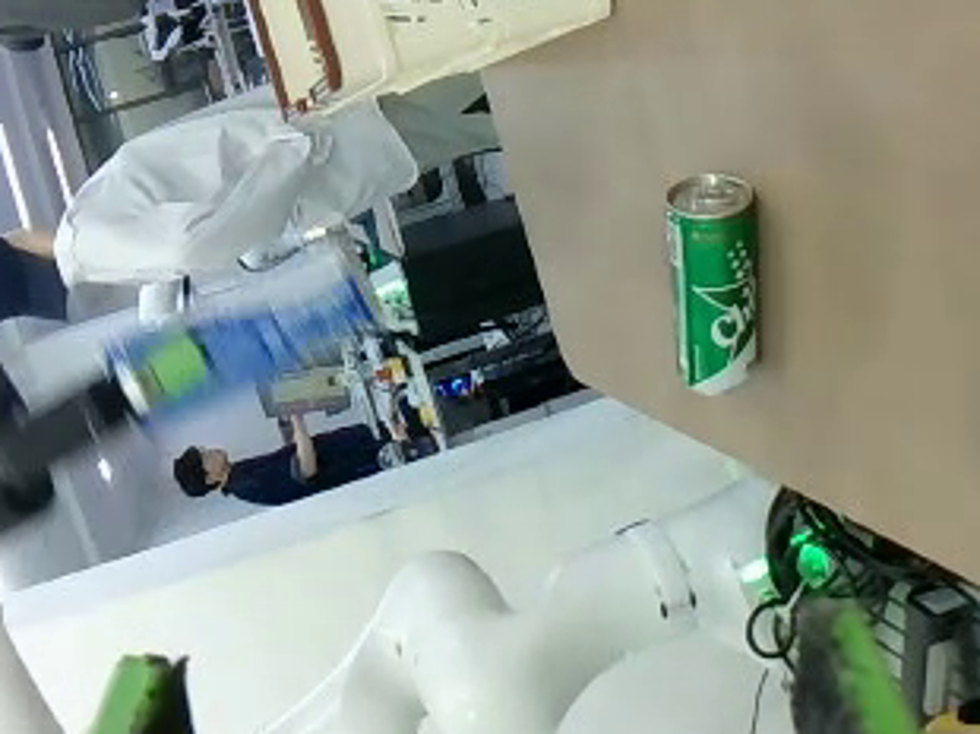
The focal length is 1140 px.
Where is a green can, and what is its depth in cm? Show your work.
Position in the image: (716, 283)
Edge pixels: (708, 174), (724, 389)
Size in pixels = √((724 − 708)² + (389 − 174)²) = 216 px
True size ≈ 13.5 cm
Depth = focal length × true size ÷ size in pixels = 1140 × 13.5 ÷ 216 = 71.2 cm
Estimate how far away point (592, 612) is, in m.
0.986
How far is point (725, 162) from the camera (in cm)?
68.8
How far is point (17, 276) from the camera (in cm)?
191.9
